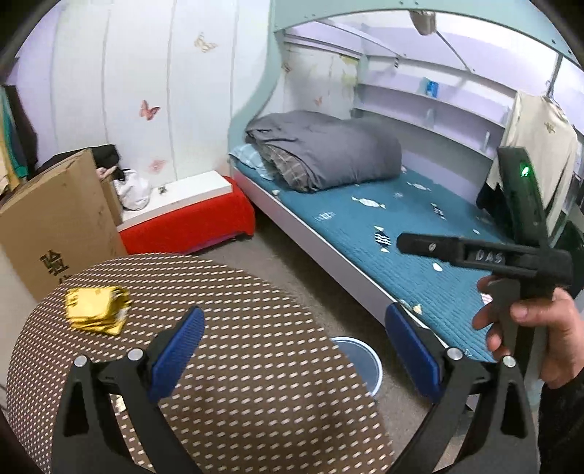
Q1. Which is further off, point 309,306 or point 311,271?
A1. point 311,271

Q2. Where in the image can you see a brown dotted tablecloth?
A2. 234,299

